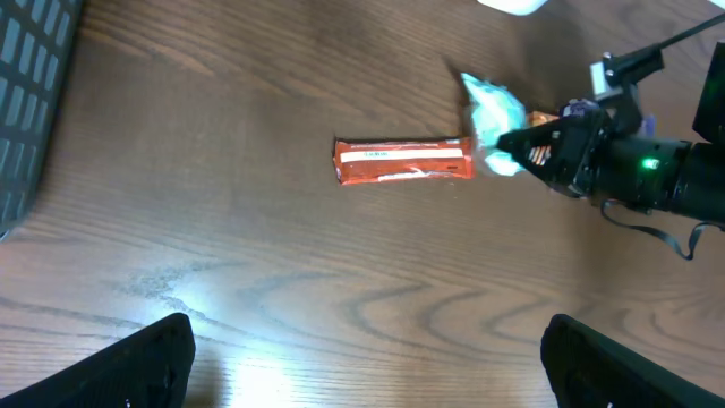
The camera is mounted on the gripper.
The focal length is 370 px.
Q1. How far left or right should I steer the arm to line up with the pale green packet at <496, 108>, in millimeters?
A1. For the pale green packet at <496, 108>: 135 mm to the right.

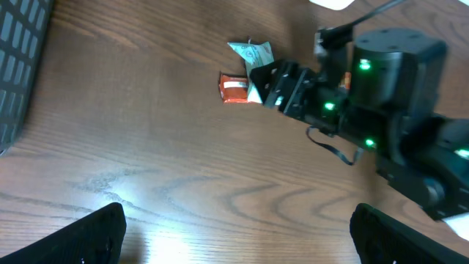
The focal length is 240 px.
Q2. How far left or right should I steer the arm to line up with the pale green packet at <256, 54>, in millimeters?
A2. For the pale green packet at <256, 54>: 35 mm to the right.

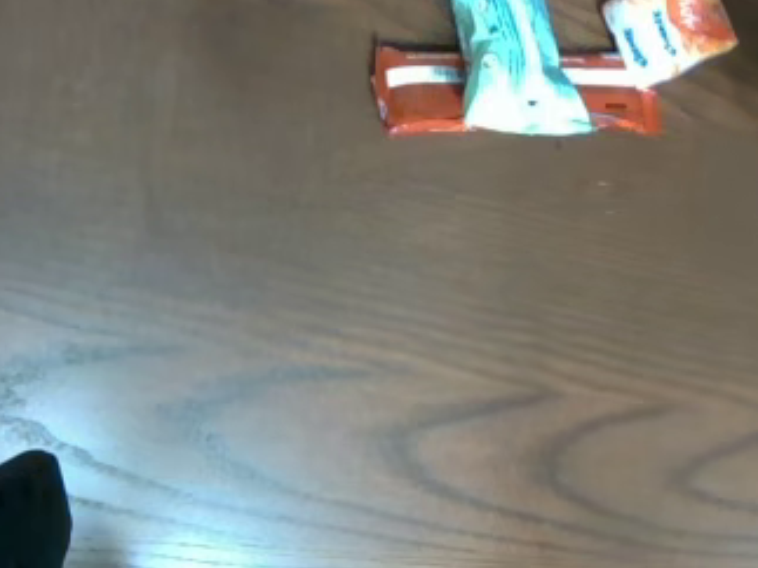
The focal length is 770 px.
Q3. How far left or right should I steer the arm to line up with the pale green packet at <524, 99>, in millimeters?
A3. For the pale green packet at <524, 99>: 50 mm to the right.

